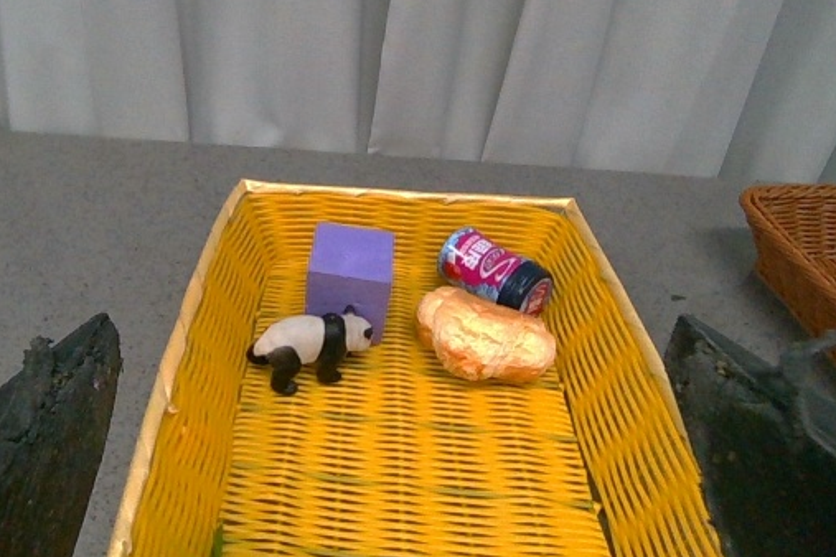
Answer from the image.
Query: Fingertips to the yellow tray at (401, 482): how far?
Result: 32.0 centimetres
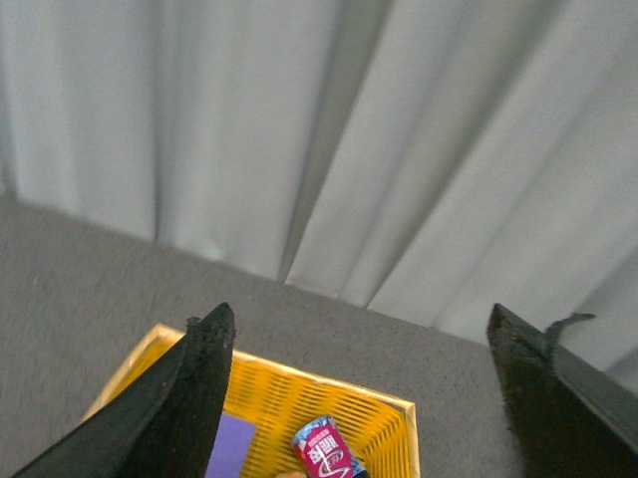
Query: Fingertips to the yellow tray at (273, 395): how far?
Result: 34.4 centimetres
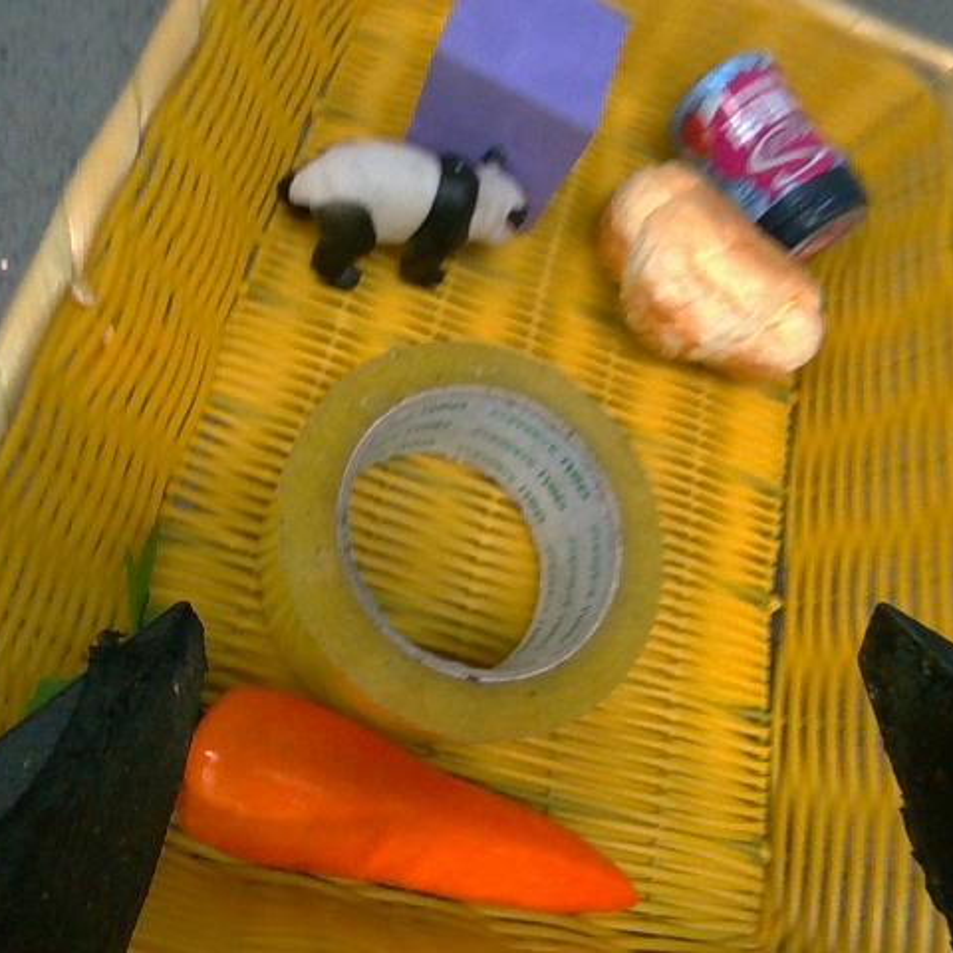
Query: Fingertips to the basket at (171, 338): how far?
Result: 17.6 centimetres
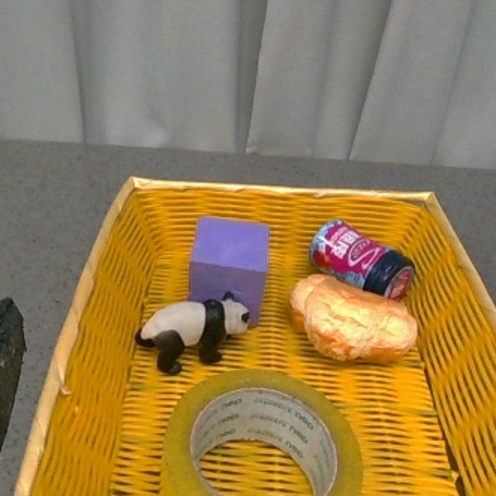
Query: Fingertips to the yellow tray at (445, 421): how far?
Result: 36.7 centimetres
